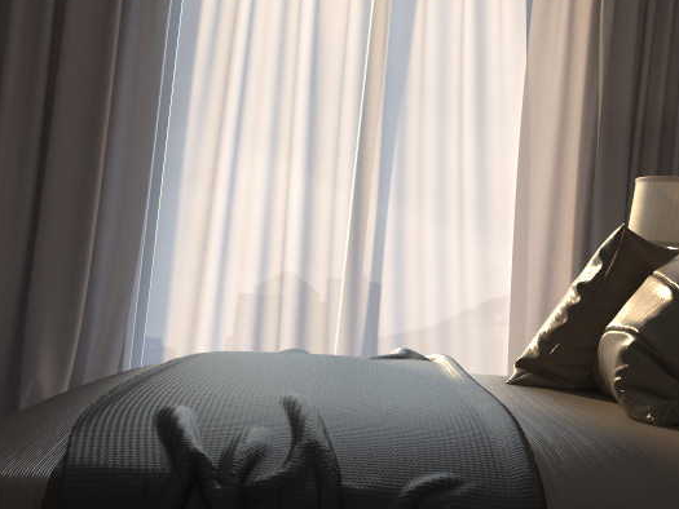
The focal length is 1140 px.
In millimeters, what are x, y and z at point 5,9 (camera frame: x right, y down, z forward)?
(-1202, -900, 4441)

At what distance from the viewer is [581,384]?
2482 millimetres

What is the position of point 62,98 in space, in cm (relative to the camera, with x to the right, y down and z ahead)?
(-98, -56, 435)

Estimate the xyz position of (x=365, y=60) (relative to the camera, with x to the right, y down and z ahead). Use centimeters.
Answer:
(11, -78, 463)

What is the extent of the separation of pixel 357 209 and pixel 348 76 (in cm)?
55

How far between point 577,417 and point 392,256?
2.78 m

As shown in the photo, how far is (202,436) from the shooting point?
1.49m

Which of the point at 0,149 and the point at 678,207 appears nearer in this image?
the point at 678,207

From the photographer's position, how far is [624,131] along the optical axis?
4.71m

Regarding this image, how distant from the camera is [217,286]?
459 centimetres

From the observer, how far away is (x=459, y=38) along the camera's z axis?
15.3 ft

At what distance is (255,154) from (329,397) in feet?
9.34

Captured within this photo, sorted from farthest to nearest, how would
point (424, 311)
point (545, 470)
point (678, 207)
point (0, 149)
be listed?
1. point (424, 311)
2. point (0, 149)
3. point (678, 207)
4. point (545, 470)

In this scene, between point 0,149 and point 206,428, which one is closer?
point 206,428

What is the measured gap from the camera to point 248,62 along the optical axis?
179 inches

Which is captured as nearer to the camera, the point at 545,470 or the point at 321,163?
the point at 545,470

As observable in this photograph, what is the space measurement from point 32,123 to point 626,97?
2.33 m

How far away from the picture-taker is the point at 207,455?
137 centimetres

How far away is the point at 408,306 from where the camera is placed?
15.2ft

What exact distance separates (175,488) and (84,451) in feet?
0.47

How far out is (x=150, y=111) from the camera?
4457 millimetres

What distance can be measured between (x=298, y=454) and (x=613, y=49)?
375 centimetres

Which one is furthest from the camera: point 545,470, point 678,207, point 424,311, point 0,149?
point 424,311
